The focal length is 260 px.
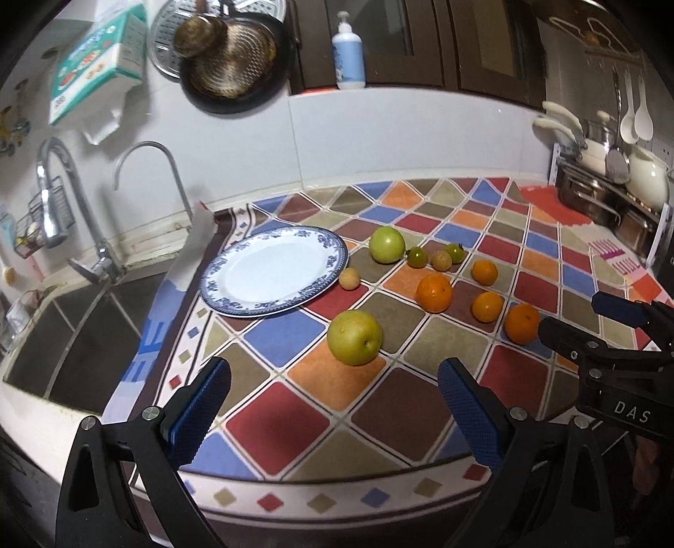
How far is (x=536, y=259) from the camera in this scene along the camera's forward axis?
31.7cm

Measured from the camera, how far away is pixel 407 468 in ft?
0.485

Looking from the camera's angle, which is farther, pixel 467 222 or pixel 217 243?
pixel 217 243

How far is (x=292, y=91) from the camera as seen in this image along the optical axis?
0.434 metres

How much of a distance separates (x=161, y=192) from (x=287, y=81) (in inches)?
14.41

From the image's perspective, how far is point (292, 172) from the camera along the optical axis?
497 mm

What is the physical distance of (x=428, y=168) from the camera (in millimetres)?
518

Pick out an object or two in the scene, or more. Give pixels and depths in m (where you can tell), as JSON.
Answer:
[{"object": "largest", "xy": [354, 338], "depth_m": 0.207}, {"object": "multicoloured diamond-patterned cloth", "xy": [295, 417], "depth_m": 0.193}, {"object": "steel sink basin", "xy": [63, 337]}]

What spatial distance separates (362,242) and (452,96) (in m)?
0.407

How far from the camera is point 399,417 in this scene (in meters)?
0.183

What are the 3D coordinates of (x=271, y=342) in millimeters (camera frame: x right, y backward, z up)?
(-66, -262, -59)

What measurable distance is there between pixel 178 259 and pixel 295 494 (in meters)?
0.385

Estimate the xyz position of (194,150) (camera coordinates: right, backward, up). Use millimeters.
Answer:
(-290, -429, 282)

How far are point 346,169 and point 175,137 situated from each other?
0.379 m

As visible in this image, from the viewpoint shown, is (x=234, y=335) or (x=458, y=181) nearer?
(x=234, y=335)

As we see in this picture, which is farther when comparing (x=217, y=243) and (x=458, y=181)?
(x=458, y=181)

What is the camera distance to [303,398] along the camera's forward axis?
208mm

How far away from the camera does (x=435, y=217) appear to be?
44.5 cm
